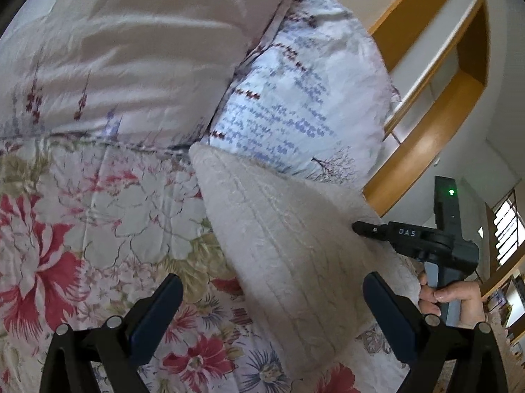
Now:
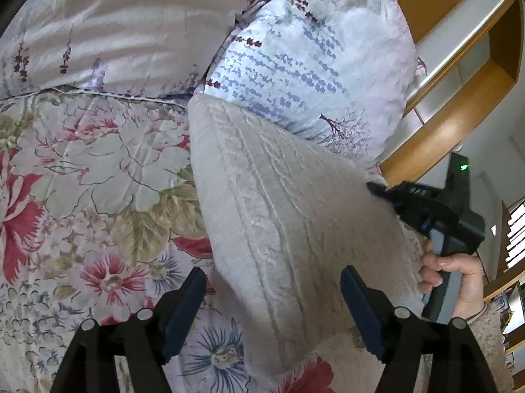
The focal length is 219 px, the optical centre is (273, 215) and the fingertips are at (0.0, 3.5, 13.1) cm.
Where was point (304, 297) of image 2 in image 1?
[321, 312]
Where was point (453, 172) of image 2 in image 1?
[440, 200]
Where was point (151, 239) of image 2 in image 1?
[194, 283]
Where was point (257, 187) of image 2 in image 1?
[265, 234]
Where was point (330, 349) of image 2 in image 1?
[348, 355]
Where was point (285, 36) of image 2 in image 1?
[279, 87]
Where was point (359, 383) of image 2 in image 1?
[377, 382]
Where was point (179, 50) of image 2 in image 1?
[188, 104]
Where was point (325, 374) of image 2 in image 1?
[348, 377]
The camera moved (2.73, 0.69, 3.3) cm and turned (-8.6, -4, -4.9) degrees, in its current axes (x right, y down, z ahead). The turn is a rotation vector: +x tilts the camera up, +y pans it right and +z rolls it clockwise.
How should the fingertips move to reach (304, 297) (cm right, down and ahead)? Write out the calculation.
In image 1: (321, 312)
Lens distortion: too large to triangulate
Depth ≈ 11.7 cm
Right of the camera ≈ 1.7 cm
Down from the camera ≈ 4.6 cm
From the fingertips = (right, down, depth) - fingertips = (1.7, 4.6, 11.7) - (0.0, 3.5, 13.1) = (1.7, 1.1, -1.4) cm
Is that point where the fingertips would close? yes
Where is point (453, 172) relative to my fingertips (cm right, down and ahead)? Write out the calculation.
In image 1: (440, 200)
Lens distortion: too large to triangulate
Depth ≈ 20.4 cm
Right of the camera ≈ 22.8 cm
Down from the camera ≈ -5.6 cm
From the fingertips = (right, down, depth) - fingertips = (22.8, -5.6, 20.4) - (0.0, 3.5, 13.1) = (22.8, -9.1, 7.3) cm
Is that point where the fingertips would close? no
